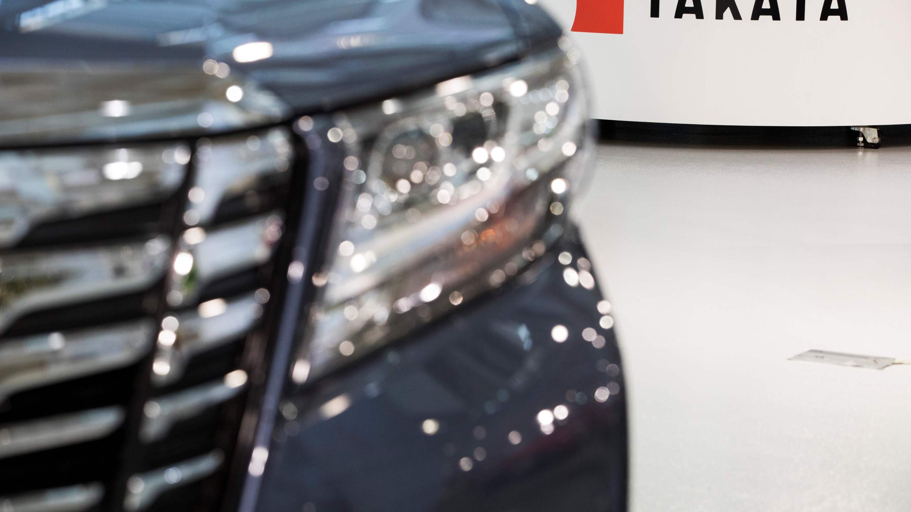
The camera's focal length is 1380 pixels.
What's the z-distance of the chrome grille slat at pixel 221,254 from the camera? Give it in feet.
4.7
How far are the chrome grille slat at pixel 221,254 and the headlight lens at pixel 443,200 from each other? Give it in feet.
0.9
